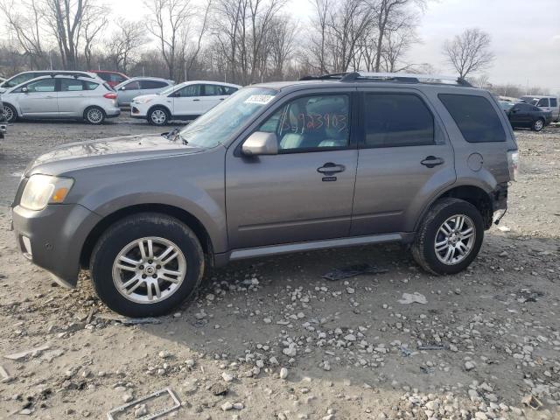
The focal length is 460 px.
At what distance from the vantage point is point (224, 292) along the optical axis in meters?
3.98

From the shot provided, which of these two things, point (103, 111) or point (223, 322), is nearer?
point (223, 322)

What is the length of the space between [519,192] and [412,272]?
4.93 metres

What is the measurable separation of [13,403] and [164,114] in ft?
48.9

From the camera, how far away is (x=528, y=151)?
47.1ft

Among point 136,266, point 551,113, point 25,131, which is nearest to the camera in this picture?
point 136,266

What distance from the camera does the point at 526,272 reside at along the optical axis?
4.70 metres

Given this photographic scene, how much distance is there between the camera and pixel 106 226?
3.39 meters

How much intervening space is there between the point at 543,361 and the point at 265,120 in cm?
269

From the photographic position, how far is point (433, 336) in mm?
3449

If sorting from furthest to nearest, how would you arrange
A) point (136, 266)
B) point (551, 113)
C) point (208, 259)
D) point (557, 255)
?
point (551, 113) > point (557, 255) > point (208, 259) > point (136, 266)

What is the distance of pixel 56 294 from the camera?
383 cm

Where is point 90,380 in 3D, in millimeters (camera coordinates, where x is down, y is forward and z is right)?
(1046, 2814, -1164)

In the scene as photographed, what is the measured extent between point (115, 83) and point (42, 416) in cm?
2518

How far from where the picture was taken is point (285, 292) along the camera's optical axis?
4043 millimetres

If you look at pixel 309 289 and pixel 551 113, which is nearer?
pixel 309 289

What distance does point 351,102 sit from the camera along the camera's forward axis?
13.2ft

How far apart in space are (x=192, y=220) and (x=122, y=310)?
2.79 feet

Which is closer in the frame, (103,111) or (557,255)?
(557,255)

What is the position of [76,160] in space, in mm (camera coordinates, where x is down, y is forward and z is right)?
(-363, 3363, -1493)

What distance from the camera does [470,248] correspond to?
4523mm

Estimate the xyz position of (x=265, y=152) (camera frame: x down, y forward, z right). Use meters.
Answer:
(-0.44, 3.48, -0.11)

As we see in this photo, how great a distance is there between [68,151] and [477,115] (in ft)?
12.5
